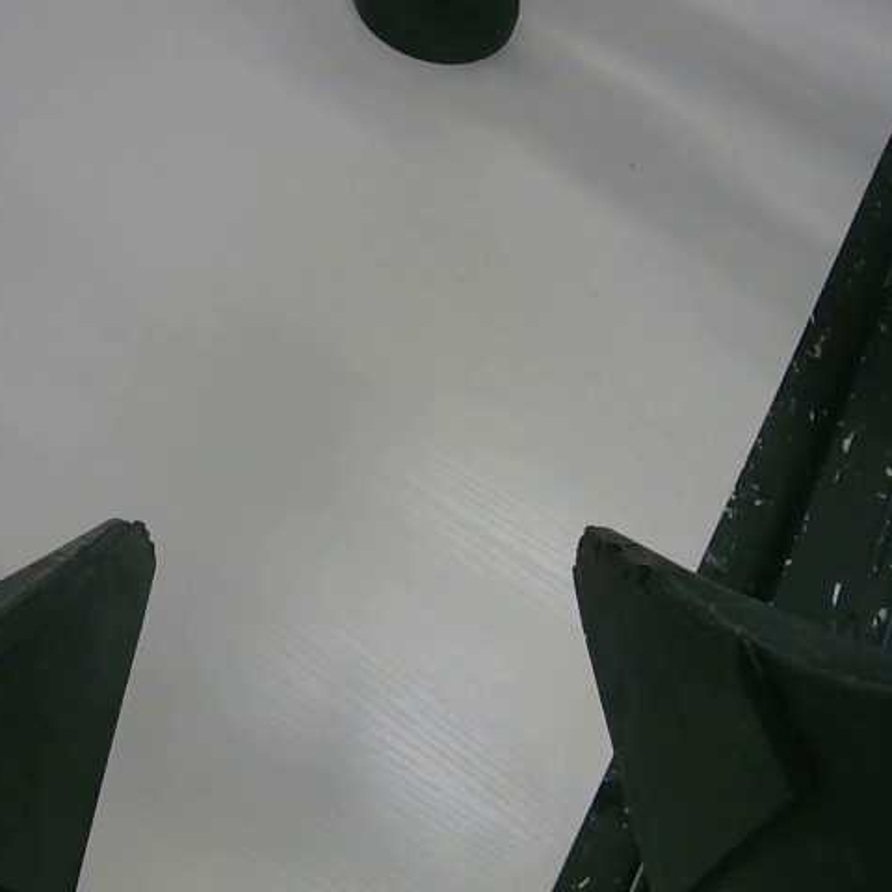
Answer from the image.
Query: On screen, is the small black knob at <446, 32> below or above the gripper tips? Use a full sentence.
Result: The small black knob at <446, 32> appears above the gripper tips in the image.
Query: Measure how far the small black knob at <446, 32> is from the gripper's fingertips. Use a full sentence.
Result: The gap from the gripper tips to the small black knob at <446, 32> is around 443mm.
